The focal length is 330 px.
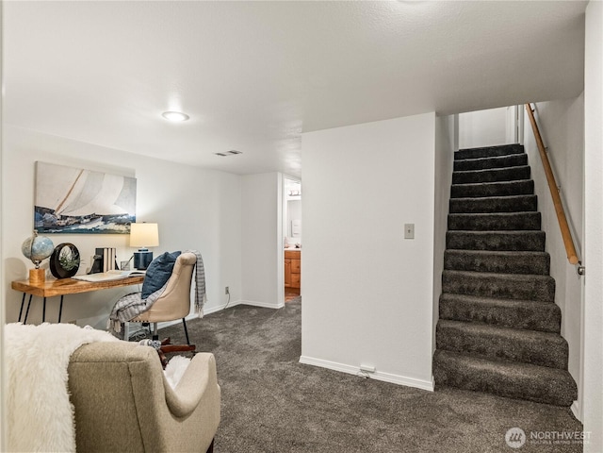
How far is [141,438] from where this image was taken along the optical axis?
41.1 inches

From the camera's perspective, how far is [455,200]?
3885 mm

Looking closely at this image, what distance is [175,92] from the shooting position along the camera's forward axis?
2.12m

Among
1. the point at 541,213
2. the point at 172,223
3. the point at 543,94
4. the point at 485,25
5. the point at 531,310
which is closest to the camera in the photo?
the point at 485,25

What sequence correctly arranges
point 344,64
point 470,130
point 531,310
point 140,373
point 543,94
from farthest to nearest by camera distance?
point 470,130 → point 531,310 → point 543,94 → point 344,64 → point 140,373

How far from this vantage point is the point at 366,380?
2664 millimetres

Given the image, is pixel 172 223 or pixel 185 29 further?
pixel 172 223

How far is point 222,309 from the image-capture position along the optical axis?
4973mm

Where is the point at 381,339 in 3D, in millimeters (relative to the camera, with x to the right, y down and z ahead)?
(662, 936, 2711)

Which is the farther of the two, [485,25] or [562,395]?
[562,395]

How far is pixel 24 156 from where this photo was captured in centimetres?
292

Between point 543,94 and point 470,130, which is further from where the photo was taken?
point 470,130

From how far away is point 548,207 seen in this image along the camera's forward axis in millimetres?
3045

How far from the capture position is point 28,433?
3.07 ft

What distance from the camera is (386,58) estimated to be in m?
1.72

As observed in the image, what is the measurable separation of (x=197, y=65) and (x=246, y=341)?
9.13 ft

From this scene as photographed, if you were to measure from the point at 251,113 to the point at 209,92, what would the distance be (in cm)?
44

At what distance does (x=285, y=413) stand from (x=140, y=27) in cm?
233

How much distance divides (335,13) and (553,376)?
2.71 meters

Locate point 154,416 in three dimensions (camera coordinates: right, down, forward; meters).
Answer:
(-0.47, 0.60, 1.03)

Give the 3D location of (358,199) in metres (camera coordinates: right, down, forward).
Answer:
(0.49, -0.23, 2.81)

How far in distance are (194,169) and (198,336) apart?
7.50 feet

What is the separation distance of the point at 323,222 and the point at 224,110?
4.10 feet
